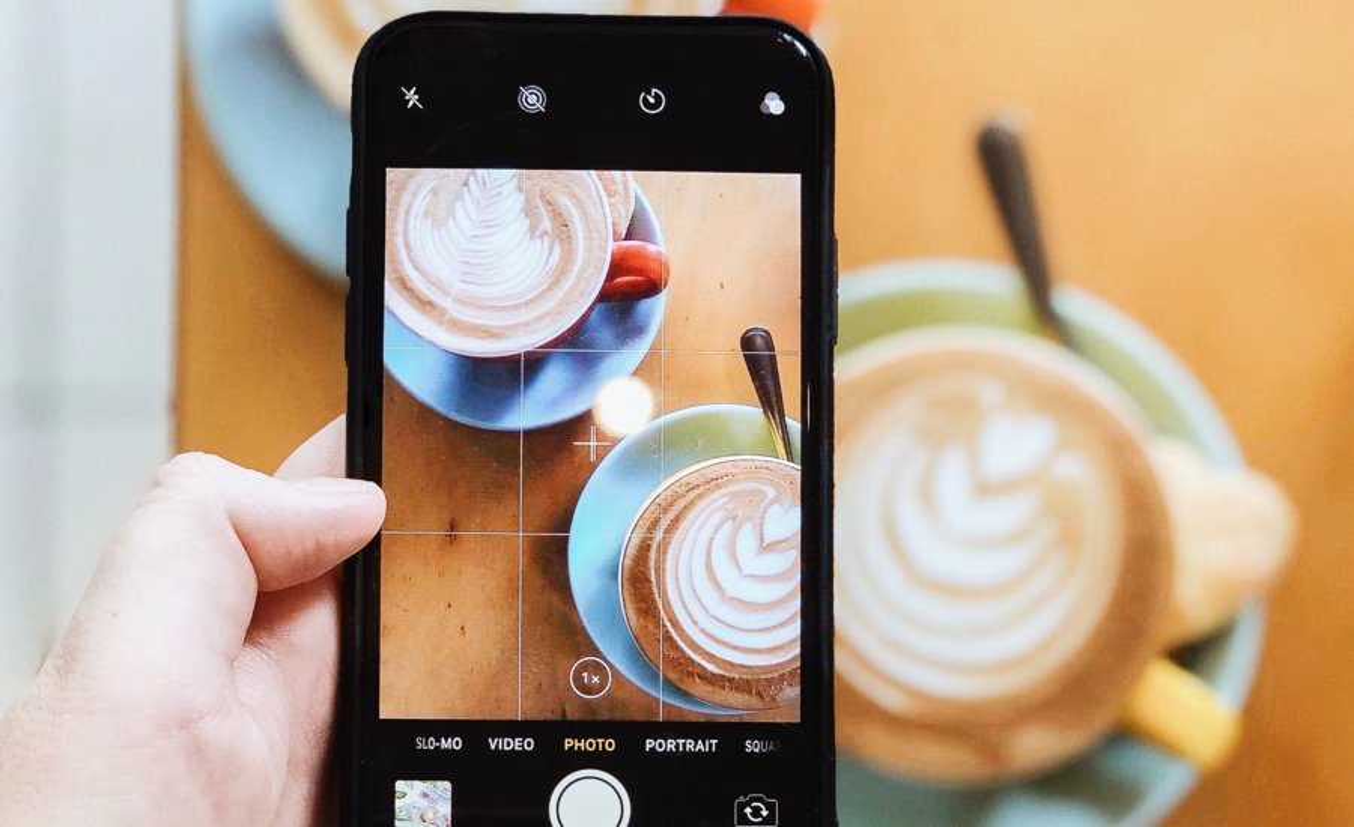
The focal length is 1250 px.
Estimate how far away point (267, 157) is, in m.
0.268
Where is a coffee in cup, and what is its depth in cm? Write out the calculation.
Position in the image: (989, 552)
Edges: (989, 331), (993, 778)
Apparent span = √((993 - 989)² + (778 - 331)²) = 447 px
True span ≈ 9.4 cm
Depth = focal length × true span / apparent span = 1250 × 9.4 / 447 = 26.3 cm
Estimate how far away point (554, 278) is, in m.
0.217
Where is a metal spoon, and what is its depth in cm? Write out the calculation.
Position in the image: (1020, 218)
Edges: (990, 122), (1065, 345)
Apparent span = √((1065 - 990)² + (345 - 122)²) = 235 px
True span ≈ 5.1 cm
Depth = focal length × true span / apparent span = 1250 × 5.1 / 235 = 27.1 cm
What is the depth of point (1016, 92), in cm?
27.2
